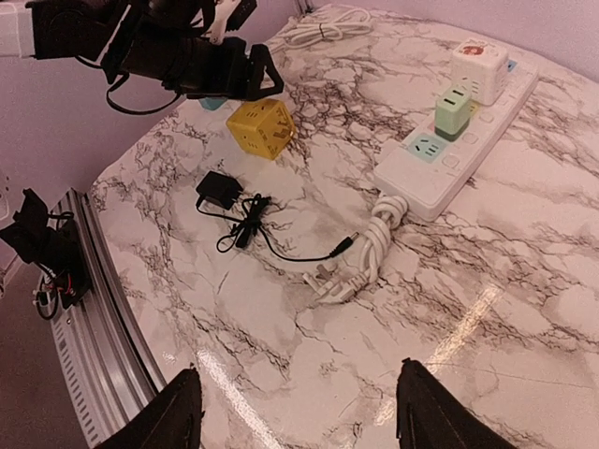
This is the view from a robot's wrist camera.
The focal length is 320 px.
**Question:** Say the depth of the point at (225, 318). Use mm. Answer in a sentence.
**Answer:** I'd estimate 323 millimetres.

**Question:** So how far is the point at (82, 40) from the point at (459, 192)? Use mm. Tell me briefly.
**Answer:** About 392 millimetres.

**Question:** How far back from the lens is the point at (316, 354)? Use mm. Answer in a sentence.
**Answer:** It's about 274 millimetres away.

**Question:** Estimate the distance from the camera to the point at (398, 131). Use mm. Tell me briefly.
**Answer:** 380 millimetres.

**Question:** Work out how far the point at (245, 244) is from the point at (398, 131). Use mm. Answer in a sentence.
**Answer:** It's about 232 millimetres.

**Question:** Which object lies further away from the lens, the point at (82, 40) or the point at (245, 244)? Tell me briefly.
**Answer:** Probably the point at (245, 244).

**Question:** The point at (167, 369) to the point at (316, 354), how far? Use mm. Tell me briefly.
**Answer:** Best guess: 169 millimetres.

